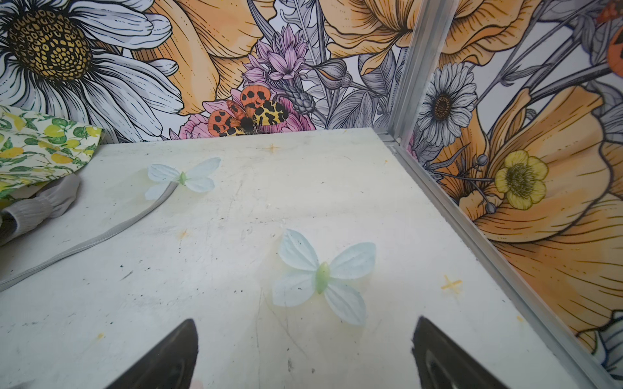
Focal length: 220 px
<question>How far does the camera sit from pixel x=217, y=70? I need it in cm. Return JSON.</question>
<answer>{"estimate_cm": 35.9}</answer>
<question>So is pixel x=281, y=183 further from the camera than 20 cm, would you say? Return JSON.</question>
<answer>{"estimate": true}</answer>
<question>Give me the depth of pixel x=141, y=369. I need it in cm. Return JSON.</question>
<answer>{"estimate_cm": 6.6}</answer>
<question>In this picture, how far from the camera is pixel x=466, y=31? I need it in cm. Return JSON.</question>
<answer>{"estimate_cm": 31.0}</answer>
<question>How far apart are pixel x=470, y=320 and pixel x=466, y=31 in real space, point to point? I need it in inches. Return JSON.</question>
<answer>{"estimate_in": 14.1}</answer>
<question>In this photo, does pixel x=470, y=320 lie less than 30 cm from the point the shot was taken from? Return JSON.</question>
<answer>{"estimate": true}</answer>
